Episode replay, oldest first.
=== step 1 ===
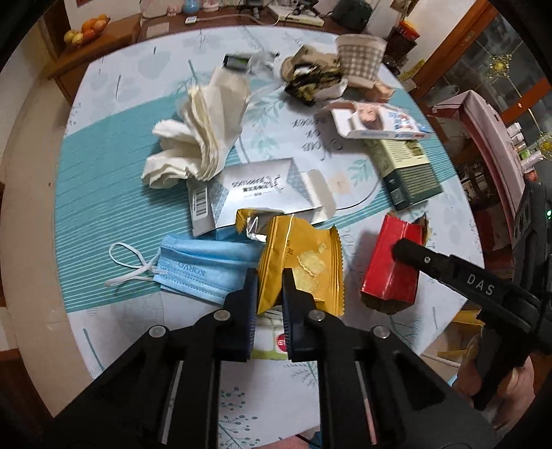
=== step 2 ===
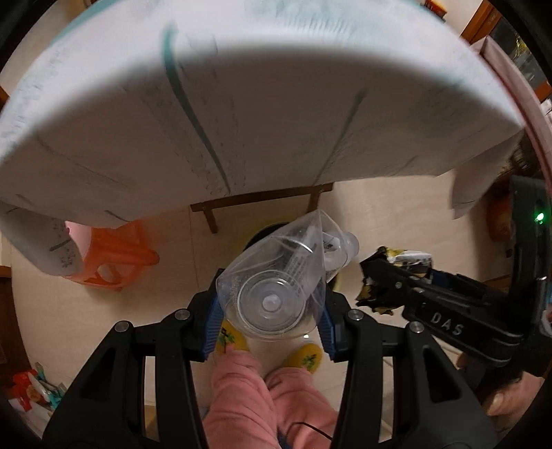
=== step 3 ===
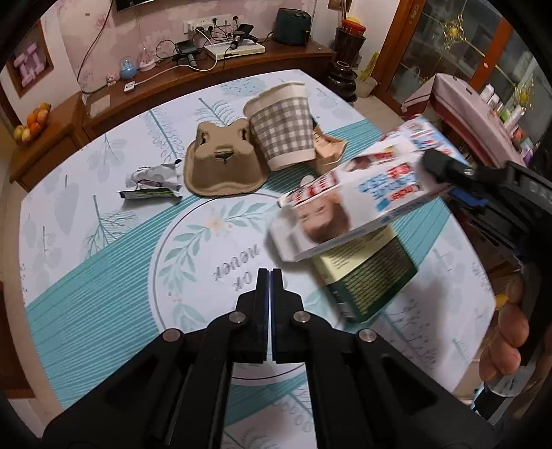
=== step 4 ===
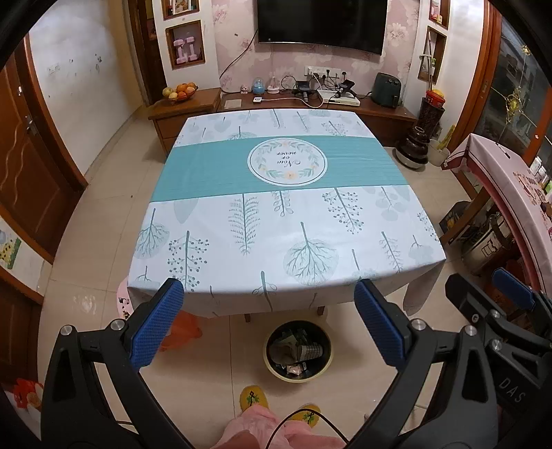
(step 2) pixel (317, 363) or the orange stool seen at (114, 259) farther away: Pixel (317, 363)
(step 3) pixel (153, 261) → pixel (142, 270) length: 1.5 centimeters
